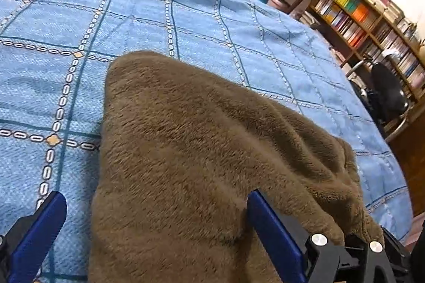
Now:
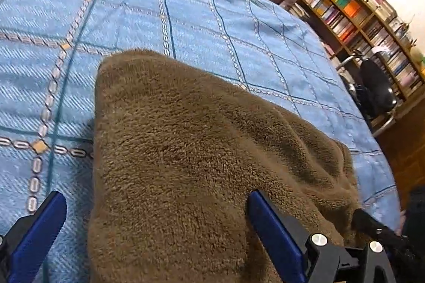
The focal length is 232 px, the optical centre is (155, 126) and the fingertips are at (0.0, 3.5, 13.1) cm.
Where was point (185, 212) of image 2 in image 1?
[176, 181]
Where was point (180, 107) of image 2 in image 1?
[176, 96]
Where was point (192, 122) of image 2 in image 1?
[186, 108]
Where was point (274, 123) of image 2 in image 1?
[266, 114]
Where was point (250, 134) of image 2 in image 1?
[241, 122]
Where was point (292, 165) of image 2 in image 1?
[287, 155]
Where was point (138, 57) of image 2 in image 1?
[143, 56]
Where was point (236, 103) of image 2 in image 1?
[228, 95]
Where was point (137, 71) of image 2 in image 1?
[140, 68]
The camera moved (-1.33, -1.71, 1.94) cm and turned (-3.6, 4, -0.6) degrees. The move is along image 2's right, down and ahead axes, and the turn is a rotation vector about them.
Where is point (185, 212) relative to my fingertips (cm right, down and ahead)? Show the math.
Same point in image 1: (176, 181)
Lens distortion: too large to triangulate
Estimated depth ≈ 9.5 cm
Right of the camera ≈ 1.3 cm
Down from the camera ≈ 3.8 cm
From the fingertips = (right, down, depth) - fingertips = (1.3, 3.8, 9.5) - (0.0, 3.5, 13.1) = (1.3, 0.3, -3.6) cm
Is that point where the fingertips would close? maybe
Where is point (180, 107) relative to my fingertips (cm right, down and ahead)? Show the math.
Same point in image 1: (176, 96)
Lens distortion: small
With the camera's turn undone = (176, 96) rotated by (3.6, -4, 0.6) degrees = (160, 81)
Disparity in y = 81 - 107 = -26 px
Pixels from centre = 81 - 126 = -45 px
Depth = (focal length · move down - pixels from centre · move ahead) / disparity = (232 · (-1.71) - (-45) · 1.94) / (-26) = (-396.72 - (-87.3)) / (-26) = -309.42 / (-26) = 11.9 cm
Right of the camera = (x - centre x) · depth / focal length = (180 - 155) · 11.9 / 232 = 1.3 cm
Down from the camera = (y - centre y) · depth / focal length = (107 - 126) · 11.9 / 232 = -1.0 cm
From the fingertips = (right, down, depth) - fingertips = (1.3, -1.0, 11.9) - (0.0, 3.5, 13.1) = (1.3, -4.5, -1.2) cm
Is that point where the fingertips would close? no
